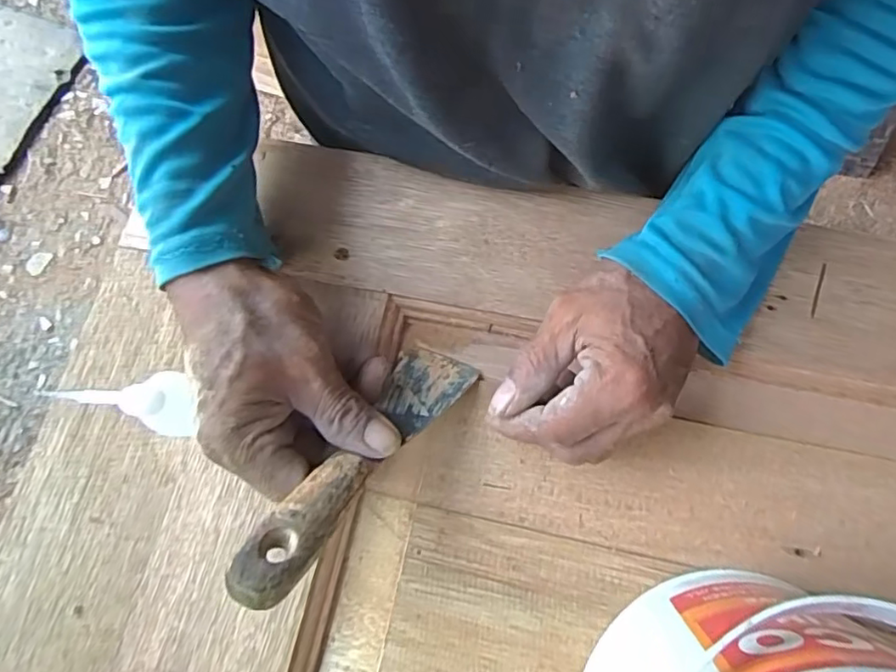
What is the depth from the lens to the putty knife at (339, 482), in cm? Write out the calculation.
Edges: (448, 357), (233, 600)
Actual size across the line of sight ≈ 16.6 cm
Size in pixels = √((448 − 233)² + (600 − 357)²) = 324 px
Focal length ≈ 600 px
Distance = focal length × actual size / size in pixels = 600 × 16.6 / 324 = 30.7 cm
